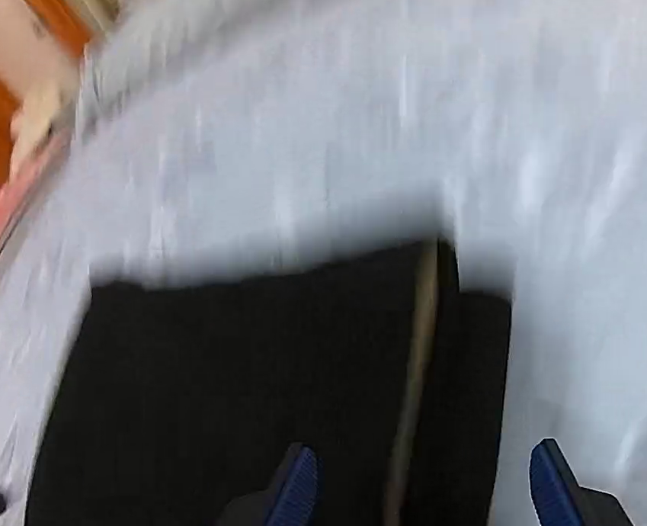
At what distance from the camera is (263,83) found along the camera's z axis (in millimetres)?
600

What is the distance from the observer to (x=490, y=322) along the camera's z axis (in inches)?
7.83

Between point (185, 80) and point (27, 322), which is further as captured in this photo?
point (185, 80)

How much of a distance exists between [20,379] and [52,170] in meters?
1.65

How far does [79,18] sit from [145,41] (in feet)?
3.76

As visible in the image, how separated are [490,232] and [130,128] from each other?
85.4 cm

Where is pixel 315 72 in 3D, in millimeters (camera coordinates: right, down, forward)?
(-17, -225, 530)

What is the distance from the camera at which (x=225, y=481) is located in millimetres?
201

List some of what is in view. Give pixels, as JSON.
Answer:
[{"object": "black pants", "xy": [270, 418]}]

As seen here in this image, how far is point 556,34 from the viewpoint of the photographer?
13.69 inches

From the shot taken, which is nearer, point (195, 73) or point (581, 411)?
point (581, 411)

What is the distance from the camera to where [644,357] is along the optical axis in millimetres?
159

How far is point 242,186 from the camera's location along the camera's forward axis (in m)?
0.43

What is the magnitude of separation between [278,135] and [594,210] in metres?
0.32

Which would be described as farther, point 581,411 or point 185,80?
point 185,80

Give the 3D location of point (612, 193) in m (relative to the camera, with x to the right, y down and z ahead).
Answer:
(0.150, -0.043, 0.218)

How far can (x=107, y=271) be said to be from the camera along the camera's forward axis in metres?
0.49

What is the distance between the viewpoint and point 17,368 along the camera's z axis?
0.52 meters
